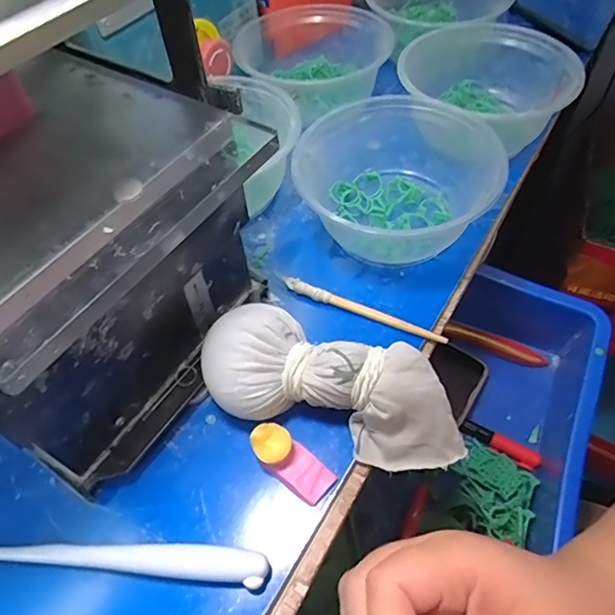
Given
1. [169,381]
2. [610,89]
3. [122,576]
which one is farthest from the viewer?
[610,89]

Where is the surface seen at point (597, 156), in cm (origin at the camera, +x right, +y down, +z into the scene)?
(39.0, -20.4, 66.7)

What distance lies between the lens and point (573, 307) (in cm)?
40.5

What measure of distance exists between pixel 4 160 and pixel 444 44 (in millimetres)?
362

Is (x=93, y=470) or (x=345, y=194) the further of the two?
(x=345, y=194)

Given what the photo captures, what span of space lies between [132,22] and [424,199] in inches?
9.68

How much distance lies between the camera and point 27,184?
0.193 metres

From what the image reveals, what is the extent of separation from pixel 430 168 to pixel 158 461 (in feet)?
0.916

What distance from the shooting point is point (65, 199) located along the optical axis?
188mm

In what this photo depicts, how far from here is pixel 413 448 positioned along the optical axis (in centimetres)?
27.4

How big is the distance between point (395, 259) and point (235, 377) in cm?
14.2

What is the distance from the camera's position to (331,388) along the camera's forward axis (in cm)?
26.0

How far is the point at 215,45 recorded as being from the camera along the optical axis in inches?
15.72

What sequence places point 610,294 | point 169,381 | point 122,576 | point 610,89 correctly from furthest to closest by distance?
point 610,89 → point 610,294 → point 169,381 → point 122,576

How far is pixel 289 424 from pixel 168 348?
0.082 m

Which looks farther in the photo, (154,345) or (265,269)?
(265,269)

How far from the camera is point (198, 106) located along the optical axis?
218 mm

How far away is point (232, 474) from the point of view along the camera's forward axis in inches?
10.84

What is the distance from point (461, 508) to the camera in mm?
388

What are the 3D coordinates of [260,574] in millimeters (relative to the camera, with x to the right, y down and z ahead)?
(-22, 124, 237)

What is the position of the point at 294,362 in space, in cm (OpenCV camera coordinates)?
(-0.7, 2.9, 26.8)

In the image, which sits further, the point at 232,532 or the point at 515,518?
the point at 515,518

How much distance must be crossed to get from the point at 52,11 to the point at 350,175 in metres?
0.274
